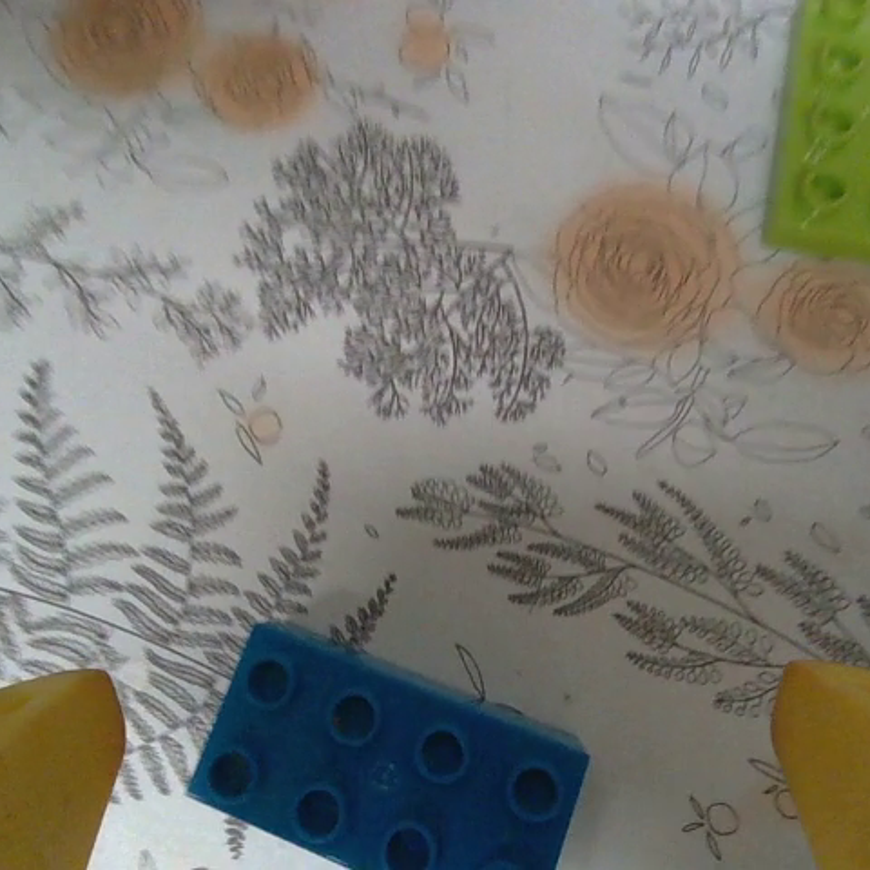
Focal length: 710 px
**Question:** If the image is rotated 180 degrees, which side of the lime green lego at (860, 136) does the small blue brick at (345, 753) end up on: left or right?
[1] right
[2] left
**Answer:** 1

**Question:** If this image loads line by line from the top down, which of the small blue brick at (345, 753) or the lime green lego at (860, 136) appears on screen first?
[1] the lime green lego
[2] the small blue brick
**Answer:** 1

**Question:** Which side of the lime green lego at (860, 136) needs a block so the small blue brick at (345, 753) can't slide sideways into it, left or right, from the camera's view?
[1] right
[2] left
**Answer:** 2

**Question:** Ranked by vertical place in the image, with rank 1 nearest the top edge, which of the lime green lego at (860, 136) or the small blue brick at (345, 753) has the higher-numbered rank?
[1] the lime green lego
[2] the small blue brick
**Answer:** 2

